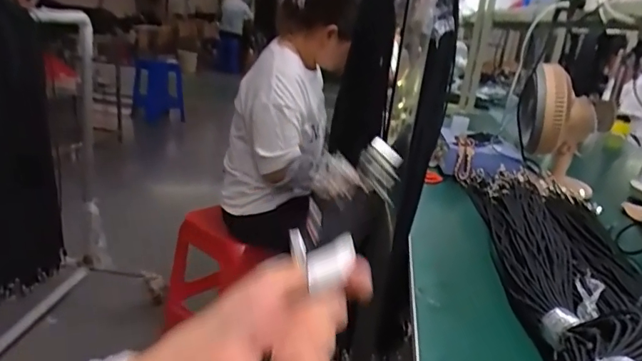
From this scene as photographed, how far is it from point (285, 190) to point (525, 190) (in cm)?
56.8

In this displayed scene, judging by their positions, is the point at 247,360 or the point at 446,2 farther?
the point at 446,2

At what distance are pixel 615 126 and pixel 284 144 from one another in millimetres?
1569

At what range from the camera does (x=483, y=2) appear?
85.58 inches

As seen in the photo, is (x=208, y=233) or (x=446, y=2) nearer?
(x=446, y=2)

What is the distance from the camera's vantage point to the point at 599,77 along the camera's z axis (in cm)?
253.3

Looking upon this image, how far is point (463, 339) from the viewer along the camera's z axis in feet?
1.999

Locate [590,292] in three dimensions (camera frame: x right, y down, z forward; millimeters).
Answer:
(373, 155, 662)

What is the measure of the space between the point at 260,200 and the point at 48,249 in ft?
1.778

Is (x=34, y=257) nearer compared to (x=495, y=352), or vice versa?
(x=495, y=352)

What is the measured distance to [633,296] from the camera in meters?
0.705

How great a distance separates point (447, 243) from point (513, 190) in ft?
0.702

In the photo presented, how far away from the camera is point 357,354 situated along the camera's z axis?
0.911 metres

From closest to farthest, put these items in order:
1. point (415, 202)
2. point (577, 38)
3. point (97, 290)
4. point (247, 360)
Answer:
1. point (247, 360)
2. point (415, 202)
3. point (97, 290)
4. point (577, 38)

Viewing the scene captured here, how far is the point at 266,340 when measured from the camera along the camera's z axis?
29.2 centimetres

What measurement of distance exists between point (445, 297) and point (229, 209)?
0.781 meters

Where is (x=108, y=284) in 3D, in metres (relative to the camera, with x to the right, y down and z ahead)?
(-0.751, 0.367, 1.695)

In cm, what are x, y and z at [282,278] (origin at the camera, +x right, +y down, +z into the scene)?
(-2.5, 6.4, 31.2)

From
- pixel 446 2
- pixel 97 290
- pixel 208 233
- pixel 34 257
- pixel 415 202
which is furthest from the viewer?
pixel 97 290

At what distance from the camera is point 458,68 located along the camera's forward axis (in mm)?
2792

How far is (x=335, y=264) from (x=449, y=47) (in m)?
0.567

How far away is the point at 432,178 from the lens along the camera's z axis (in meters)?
1.255

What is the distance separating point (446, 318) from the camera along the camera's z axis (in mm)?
650
